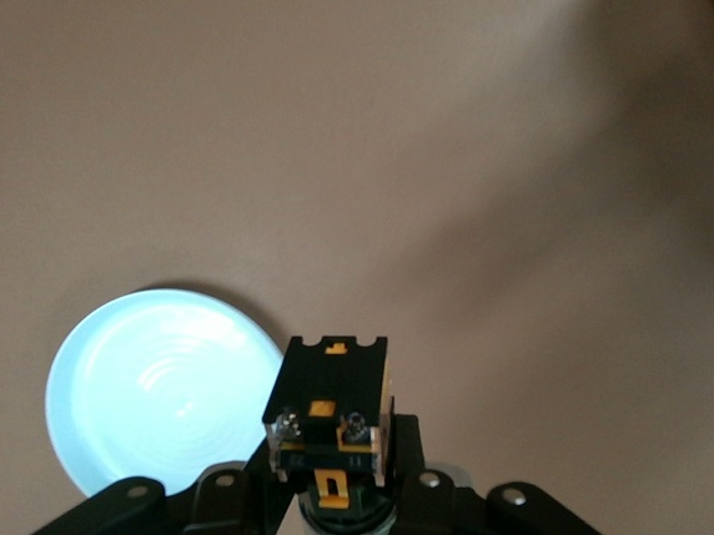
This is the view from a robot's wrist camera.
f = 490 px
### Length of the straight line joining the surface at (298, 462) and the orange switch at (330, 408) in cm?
1.7

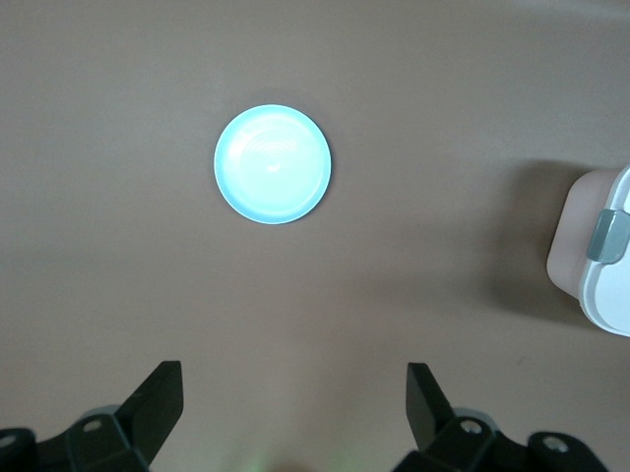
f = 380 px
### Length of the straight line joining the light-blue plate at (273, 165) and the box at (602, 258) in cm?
46.8

